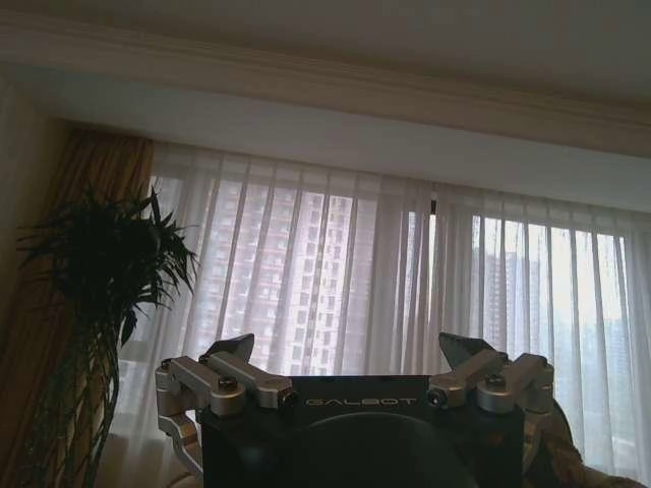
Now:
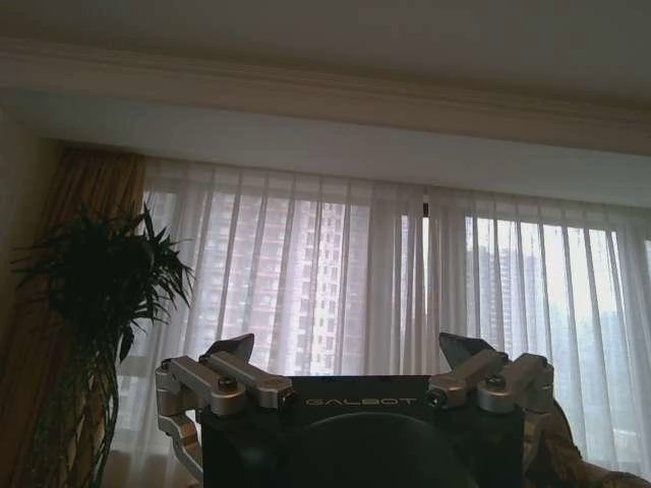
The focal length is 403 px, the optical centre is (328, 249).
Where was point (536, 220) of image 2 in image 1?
[544, 222]
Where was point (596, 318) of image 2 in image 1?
[600, 323]
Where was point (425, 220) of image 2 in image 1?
[433, 217]
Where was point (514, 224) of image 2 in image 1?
[521, 225]
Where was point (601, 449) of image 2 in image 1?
[599, 454]
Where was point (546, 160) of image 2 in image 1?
[559, 160]
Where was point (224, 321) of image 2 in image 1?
[224, 312]
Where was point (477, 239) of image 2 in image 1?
[484, 239]
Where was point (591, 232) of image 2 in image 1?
[599, 236]
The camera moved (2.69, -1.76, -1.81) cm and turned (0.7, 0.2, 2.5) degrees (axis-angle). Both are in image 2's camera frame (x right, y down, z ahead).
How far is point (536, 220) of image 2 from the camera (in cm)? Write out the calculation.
In image 1: (544, 222)
Lens distortion: small
Corrected for the turn = (544, 222) rotated by (-0.7, -0.2, -2.5) degrees = (541, 218)
Shift in x = 541 - 536 = 5 px, too small to triangulate
Depth ≈ 298.7 cm
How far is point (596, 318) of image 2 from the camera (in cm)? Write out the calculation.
In image 1: (600, 323)
Lens distortion: small
Corrected for the turn = (600, 323) rotated by (-0.7, -0.2, -2.5) degrees = (602, 316)
Shift in x = 602 - 596 = 6 px, too small to triangulate
Depth ≈ 280.8 cm
